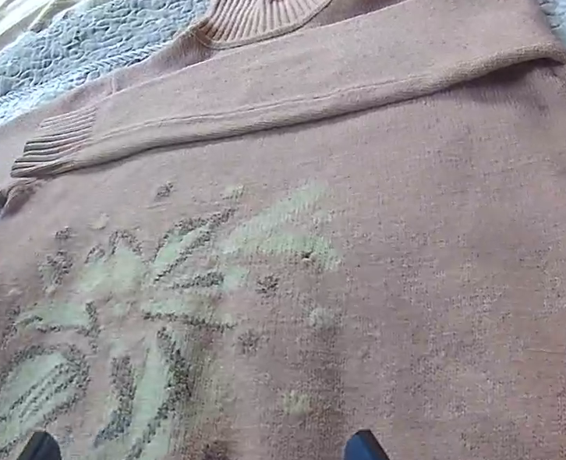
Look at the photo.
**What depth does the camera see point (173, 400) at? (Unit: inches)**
8.7 in

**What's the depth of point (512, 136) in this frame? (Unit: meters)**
0.257 m

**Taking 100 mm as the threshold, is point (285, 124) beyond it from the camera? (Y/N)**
Y

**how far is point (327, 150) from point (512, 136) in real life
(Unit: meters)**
0.119 m

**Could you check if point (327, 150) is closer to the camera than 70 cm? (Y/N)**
Y

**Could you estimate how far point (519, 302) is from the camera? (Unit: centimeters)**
20.2 cm

